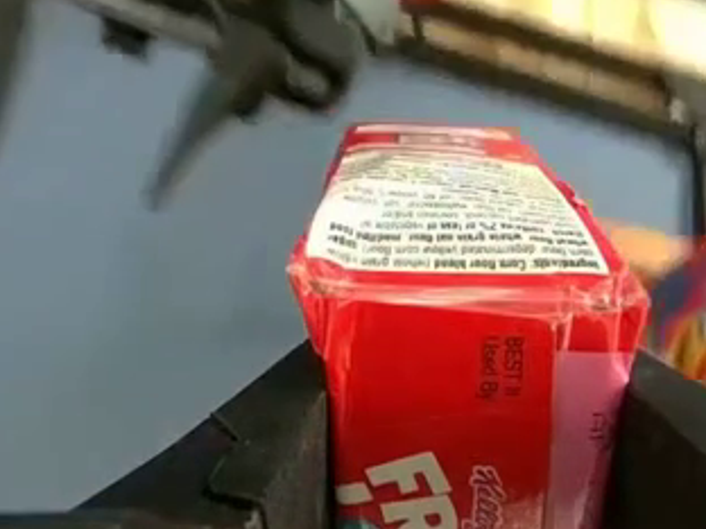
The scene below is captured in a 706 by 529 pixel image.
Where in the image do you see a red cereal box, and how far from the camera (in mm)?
[458, 358], 80 mm

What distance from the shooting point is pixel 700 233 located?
57.5 cm

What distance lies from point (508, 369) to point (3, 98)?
250 millimetres

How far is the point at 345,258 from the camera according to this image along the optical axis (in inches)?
3.44

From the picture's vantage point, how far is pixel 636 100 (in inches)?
24.65

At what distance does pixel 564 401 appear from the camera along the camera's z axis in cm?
8.1

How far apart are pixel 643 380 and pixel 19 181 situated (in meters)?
0.487

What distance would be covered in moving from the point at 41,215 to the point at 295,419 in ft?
1.501

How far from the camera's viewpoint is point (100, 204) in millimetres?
499

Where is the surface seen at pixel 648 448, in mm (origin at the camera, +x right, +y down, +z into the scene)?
(31, 19, 76)

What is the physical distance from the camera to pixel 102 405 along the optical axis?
0.447m

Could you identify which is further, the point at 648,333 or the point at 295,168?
the point at 295,168

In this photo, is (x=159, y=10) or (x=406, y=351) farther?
(x=159, y=10)

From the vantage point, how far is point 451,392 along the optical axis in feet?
0.267

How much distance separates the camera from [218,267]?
0.497 m

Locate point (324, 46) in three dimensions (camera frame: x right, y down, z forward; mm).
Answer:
(-12, -94, 314)

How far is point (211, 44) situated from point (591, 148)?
0.391m

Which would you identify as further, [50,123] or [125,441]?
[50,123]
